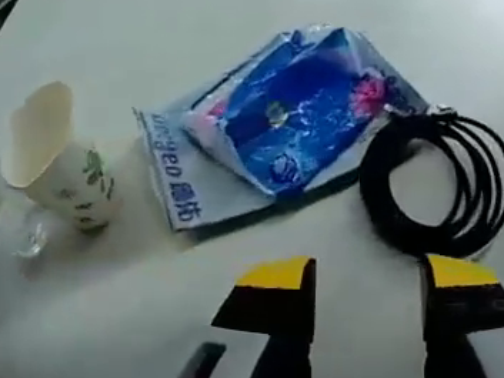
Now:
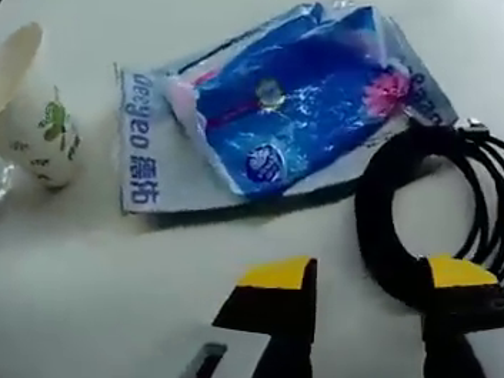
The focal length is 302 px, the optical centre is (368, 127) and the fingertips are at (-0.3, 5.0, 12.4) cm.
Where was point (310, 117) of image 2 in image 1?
[311, 126]
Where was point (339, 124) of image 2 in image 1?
[334, 128]
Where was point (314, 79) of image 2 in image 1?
[308, 94]
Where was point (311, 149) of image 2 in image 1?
[317, 151]
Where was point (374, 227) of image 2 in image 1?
[378, 204]
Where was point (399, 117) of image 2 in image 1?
[380, 114]
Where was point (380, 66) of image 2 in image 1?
[358, 75]
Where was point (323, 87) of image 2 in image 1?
[317, 100]
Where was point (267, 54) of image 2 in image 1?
[269, 81]
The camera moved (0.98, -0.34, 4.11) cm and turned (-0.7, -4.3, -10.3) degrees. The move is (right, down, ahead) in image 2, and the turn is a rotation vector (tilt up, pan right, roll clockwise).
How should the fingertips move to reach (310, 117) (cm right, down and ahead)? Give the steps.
Same point in image 1: (311, 126)
Lens distortion: small
With the camera's turn undone = (311, 126) rotated by (0.7, 4.3, 10.3) degrees = (335, 114)
Shift in x = 335 - 310 = 25 px
Pixels from centre = 335 - 368 = -33 px
Depth = (focal length * move right - pixels from centre * move ahead) / shift = (302 * 0.98 - (-33) * 4.11) / 25 = (295.96 - (-135.63)) / 25 = 431.59 / 25 = 17.3 cm
Right of the camera = (x - centre x) * depth / focal length = (310 - 368) * 17.3 / 302 = -3.3 cm
Down from the camera = (y - centre y) * depth / focal length = (117 - 127) * 17.3 / 302 = -0.6 cm
From the fingertips = (right, down, depth) - fingertips = (-3.3, -0.6, 17.3) - (-0.3, 5.0, 12.4) = (-3.0, -5.6, 4.9) cm
Between the fingers? no
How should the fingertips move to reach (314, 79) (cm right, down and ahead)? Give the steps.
Same point in image 1: (308, 94)
Lens distortion: small
With the camera's turn undone = (308, 94) rotated by (0.7, 4.3, 10.3) degrees = (338, 83)
Shift in x = 338 - 314 = 24 px
Pixels from centre = 338 - 368 = -30 px
Depth = (focal length * move right - pixels from centre * move ahead) / shift = (302 * 0.98 - (-30) * 4.11) / 24 = (295.96 - (-123.3)) / 24 = 419.26 / 24 = 17.5 cm
Right of the camera = (x - centre x) * depth / focal length = (314 - 368) * 17.5 / 302 = -3.1 cm
Down from the camera = (y - centre y) * depth / focal length = (79 - 127) * 17.5 / 302 = -2.8 cm
From the fingertips = (right, down, depth) - fingertips = (-3.1, -2.8, 17.5) - (-0.3, 5.0, 12.4) = (-2.8, -7.8, 5.1) cm
Between the fingers? no
